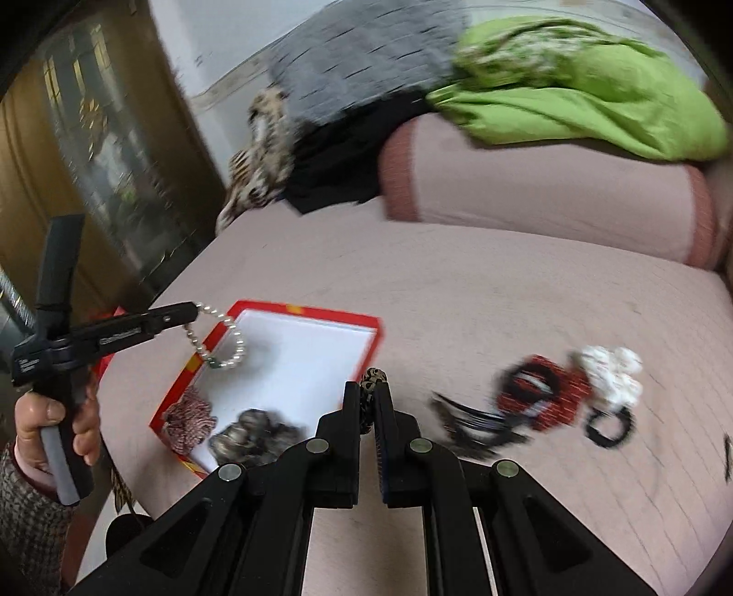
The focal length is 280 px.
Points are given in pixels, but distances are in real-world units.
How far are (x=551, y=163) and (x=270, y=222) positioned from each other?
674 millimetres

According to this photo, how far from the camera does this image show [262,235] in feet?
2.183

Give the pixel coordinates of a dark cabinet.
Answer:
(91,159)

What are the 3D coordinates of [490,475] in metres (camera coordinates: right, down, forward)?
(0.035, 0.044, 0.062)

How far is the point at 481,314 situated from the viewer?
13.24 inches

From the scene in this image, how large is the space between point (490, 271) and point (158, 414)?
1.745 ft

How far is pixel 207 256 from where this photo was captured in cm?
71.4

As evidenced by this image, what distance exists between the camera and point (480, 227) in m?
0.499

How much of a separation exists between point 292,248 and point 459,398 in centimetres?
45.4

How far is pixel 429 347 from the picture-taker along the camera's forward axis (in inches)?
12.77

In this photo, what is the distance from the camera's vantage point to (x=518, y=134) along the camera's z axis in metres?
0.350

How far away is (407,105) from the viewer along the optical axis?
1.652ft

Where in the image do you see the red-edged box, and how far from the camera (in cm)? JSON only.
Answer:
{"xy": [292, 308], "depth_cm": 39.9}

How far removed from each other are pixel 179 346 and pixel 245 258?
26.3cm

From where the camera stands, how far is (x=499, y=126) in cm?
35.1

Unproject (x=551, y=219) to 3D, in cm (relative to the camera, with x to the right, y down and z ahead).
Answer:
(35.0, -17.7, 40.9)

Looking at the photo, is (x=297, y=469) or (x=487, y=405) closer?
(x=297, y=469)

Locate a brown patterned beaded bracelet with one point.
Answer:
(374, 380)

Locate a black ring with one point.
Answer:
(609, 429)

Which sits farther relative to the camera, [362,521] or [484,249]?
[484,249]

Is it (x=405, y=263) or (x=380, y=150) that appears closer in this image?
(x=405, y=263)
